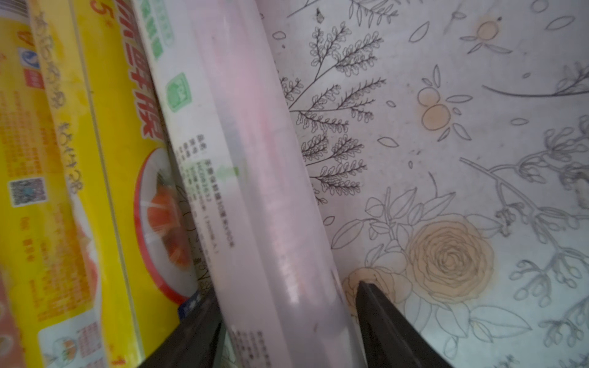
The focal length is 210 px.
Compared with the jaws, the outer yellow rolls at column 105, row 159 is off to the left.
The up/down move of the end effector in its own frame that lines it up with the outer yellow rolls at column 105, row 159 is 0.058 metres up.
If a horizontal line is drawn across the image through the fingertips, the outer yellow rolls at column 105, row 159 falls above it.
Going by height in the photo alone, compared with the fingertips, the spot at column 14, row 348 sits lower.
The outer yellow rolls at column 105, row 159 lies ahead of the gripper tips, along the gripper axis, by 0.016 metres.
